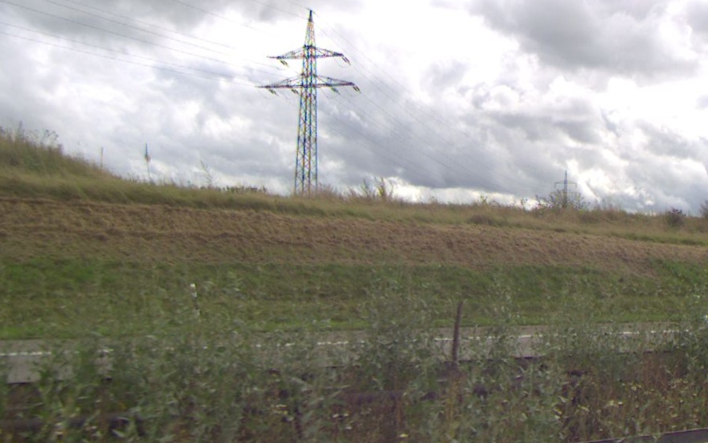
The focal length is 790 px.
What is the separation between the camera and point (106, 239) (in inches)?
769

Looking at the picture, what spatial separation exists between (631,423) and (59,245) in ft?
54.6

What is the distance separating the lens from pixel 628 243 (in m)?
26.7

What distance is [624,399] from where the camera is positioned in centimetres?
427

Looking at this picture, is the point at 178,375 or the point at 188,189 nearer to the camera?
the point at 178,375

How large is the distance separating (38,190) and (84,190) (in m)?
1.06

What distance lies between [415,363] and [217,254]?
51.0 ft

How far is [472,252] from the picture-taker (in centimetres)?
2344

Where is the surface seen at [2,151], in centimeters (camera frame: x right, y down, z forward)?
(-965, -181, 2350)

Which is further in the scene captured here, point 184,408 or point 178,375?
point 178,375

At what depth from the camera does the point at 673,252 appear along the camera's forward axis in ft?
88.0

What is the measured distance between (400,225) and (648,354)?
18.7 metres

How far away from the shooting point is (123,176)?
22.0m

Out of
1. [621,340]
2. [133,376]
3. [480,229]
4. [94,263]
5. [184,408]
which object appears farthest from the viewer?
[480,229]

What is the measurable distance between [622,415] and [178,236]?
1713 cm

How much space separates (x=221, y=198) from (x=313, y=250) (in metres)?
3.07

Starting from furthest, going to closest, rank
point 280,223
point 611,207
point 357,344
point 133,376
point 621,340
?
1. point 611,207
2. point 280,223
3. point 621,340
4. point 357,344
5. point 133,376

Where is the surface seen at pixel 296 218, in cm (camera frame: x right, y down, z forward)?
(-153, -5, 2251)

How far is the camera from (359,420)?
3.96m

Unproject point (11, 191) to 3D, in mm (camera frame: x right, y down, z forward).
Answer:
(-8110, -639, 20214)

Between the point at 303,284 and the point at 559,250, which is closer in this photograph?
the point at 303,284

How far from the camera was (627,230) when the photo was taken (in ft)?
94.4

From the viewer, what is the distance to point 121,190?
21470 mm
